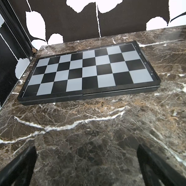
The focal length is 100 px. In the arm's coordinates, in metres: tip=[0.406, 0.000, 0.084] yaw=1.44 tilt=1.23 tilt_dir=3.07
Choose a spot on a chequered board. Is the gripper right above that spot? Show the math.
Chequered board: at (91, 69)
Going straight down, the gripper lands at: (93, 165)
Offset right in the image ≈ 0.009 m
Offset up in the image ≈ 0.160 m
Image right, in the arm's axes = (cos(yaw), sin(yaw)) = (cos(1.44), sin(1.44)) = (0.130, 0.991)
Image up, in the arm's axes = (-sin(yaw), cos(yaw)) = (-0.991, 0.130)
Move = offset right × image right + offset up × image up = 0.009 × (0.130, 0.991) + 0.160 × (-0.991, 0.130) = (-0.157, 0.030) m
Target = tip + move = (0.406, 0.000) + (-0.157, 0.030) = (0.249, 0.030) m
Length of the move = √((-0.157)² + 0.030²) = 0.160 m
Lined up (within 0.02 m)? 0.160 ≥ 0.02, so no
